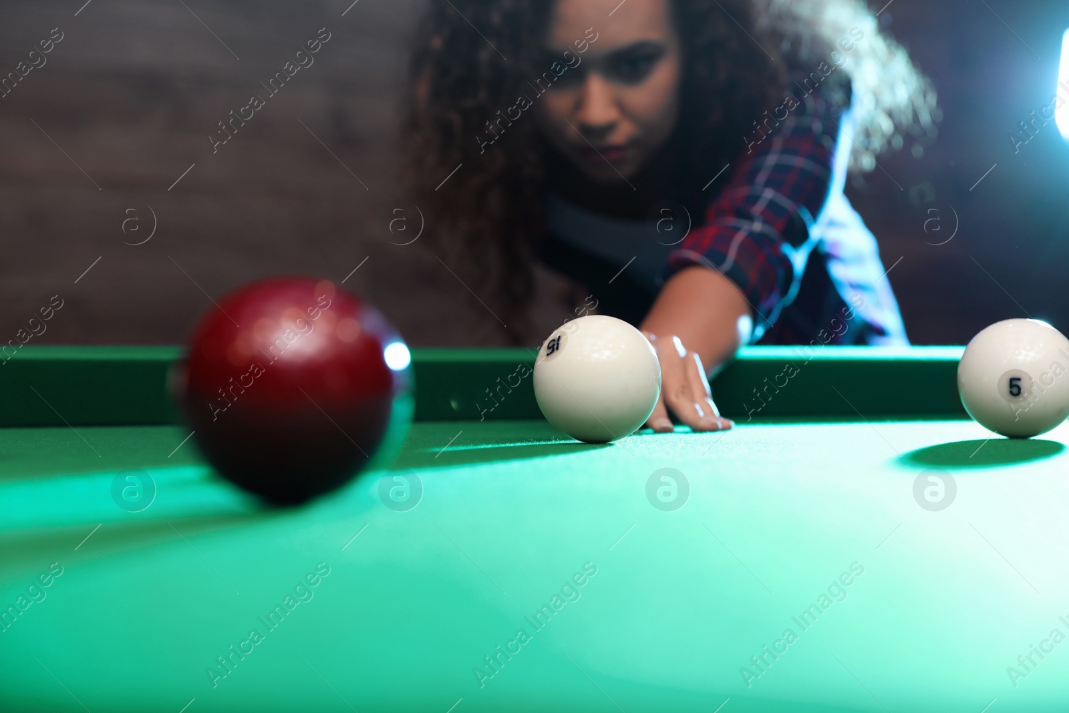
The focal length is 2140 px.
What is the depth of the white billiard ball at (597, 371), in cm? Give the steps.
Endpoints: (533, 379), (661, 379)
Actual size ≈ 6.3 cm
Size in the image = 661 − 533 = 128 px
Distance from the camera = focal length × actual size / size in the image = 2140 × 6.3 / 128 = 105.3 cm
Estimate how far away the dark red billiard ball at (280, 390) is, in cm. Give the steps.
Endpoints: (178, 390), (412, 390)
Actual size ≈ 10.0 cm
Size in the image = 412 − 178 = 234 px
Distance from the camera = focal length × actual size / size in the image = 2140 × 10.0 / 234 = 91.5 cm
